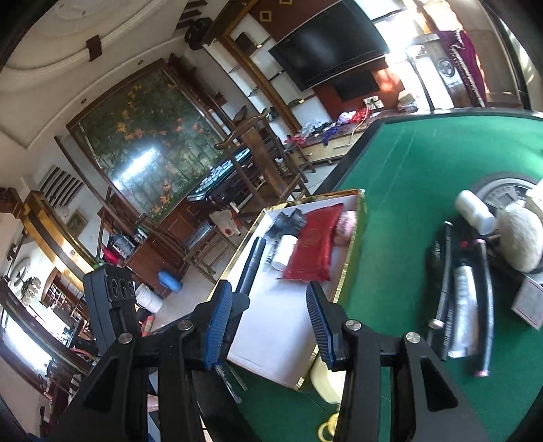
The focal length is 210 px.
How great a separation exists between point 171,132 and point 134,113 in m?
0.70

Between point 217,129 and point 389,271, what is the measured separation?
11.111 ft

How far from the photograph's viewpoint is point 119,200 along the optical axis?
2423 millimetres

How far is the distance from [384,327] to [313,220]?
0.722 feet

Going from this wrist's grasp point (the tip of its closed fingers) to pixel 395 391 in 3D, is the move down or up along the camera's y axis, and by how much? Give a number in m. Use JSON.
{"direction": "down", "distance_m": 0.023}

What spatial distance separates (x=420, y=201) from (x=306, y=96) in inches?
100.64

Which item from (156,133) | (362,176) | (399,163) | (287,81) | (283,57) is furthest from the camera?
(156,133)

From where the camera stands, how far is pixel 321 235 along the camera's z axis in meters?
0.32

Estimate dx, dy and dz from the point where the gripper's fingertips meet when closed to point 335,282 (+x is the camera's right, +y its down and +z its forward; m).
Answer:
(0.092, 0.035, 0.150)

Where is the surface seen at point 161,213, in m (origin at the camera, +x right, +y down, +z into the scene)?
(-1.507, -0.251, 2.656)

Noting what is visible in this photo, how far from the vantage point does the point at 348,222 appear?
0.29 meters

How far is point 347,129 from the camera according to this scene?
195.9 centimetres

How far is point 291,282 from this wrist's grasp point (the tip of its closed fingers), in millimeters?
206

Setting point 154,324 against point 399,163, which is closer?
point 399,163

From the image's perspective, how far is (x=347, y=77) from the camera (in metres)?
1.68

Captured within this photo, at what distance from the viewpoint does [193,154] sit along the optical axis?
2.86 meters

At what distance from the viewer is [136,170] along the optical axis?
2413mm

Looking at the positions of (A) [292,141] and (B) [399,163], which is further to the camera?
(A) [292,141]

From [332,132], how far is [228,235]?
1750 millimetres

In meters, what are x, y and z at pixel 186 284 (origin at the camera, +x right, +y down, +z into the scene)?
(-1.043, 0.668, 2.448)

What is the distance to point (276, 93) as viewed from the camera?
2.41 m

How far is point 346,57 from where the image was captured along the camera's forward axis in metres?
1.43

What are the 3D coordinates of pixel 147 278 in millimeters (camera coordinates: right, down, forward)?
(-1613, 629, 2397)

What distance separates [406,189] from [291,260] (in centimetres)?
24.7

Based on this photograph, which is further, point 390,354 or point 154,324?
point 154,324

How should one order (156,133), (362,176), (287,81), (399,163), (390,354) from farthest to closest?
(156,133)
(287,81)
(362,176)
(399,163)
(390,354)

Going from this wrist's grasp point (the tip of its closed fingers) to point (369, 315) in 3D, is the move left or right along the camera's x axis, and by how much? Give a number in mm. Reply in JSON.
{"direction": "right", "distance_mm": 119}
